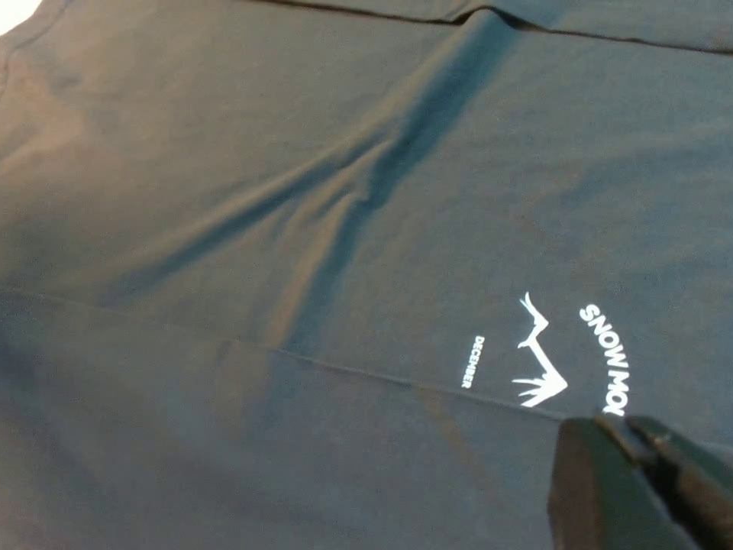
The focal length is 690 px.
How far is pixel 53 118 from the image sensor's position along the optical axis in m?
0.500

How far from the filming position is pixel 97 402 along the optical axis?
1.246 feet

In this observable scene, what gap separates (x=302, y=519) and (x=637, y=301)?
19.9 cm

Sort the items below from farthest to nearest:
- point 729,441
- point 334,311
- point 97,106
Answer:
point 97,106 > point 334,311 > point 729,441

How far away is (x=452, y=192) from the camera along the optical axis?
40.8cm

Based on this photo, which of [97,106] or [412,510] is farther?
[97,106]

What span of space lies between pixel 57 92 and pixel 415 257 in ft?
1.015

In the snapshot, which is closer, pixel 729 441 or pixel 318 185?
pixel 729 441

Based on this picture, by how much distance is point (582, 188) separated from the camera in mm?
395

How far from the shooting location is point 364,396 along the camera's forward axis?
14.00 inches

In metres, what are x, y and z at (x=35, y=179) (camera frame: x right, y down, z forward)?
(-0.226, -0.065, 0.472)

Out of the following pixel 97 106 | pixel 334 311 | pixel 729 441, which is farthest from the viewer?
pixel 97 106

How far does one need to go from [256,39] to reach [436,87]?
14.8 cm

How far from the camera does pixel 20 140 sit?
495 millimetres

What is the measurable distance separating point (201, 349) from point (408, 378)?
0.390 ft

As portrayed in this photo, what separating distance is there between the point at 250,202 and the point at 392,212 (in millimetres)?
91

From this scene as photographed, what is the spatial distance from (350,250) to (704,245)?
18.7cm

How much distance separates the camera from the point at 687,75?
0.420 meters

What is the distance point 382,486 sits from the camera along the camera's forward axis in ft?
1.086

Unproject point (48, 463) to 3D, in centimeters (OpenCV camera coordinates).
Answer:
(-17.0, 10.1, 36.8)

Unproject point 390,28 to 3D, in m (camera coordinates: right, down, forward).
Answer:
(0.017, -0.170, 0.484)

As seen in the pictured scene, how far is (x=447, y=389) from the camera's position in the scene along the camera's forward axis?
1.148 feet
